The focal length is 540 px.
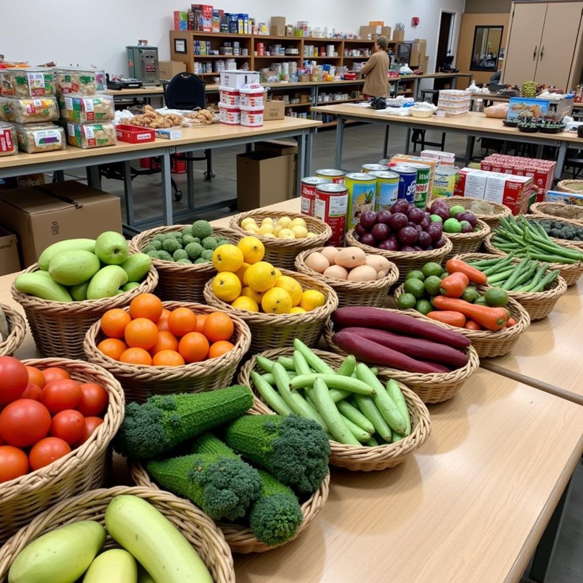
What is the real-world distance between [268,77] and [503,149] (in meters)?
3.98

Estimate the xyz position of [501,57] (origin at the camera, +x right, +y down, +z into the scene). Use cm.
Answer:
(506, -562, 1286)

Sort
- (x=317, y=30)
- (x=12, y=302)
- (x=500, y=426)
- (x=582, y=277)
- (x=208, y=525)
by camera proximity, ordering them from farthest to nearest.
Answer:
(x=317, y=30) > (x=582, y=277) > (x=12, y=302) > (x=500, y=426) > (x=208, y=525)

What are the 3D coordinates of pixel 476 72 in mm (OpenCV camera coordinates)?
(4982, -5919, 14430)

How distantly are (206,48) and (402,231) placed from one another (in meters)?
7.34

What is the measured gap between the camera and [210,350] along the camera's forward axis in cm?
117

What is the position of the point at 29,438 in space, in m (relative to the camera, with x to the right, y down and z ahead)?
(-0.41, 0.23, 0.84)

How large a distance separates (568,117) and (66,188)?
4852 mm

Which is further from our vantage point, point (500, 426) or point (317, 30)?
point (317, 30)

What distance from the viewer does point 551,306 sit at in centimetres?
176

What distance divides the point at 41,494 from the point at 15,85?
10.2 ft

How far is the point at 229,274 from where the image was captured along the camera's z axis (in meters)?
1.42

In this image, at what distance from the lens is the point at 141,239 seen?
1.73 m

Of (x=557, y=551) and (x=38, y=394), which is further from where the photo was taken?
(x=557, y=551)

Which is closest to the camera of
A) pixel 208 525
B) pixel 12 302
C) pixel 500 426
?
pixel 208 525

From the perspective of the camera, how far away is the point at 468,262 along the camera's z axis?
1.91 metres

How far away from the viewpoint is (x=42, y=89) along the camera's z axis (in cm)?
324

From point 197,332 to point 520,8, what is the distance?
11.4m

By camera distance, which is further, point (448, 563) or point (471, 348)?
point (471, 348)

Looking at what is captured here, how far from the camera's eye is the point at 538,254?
1969 millimetres

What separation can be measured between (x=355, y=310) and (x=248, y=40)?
27.5 ft

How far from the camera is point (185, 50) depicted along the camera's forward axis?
7910 millimetres

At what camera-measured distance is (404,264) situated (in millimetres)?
1764
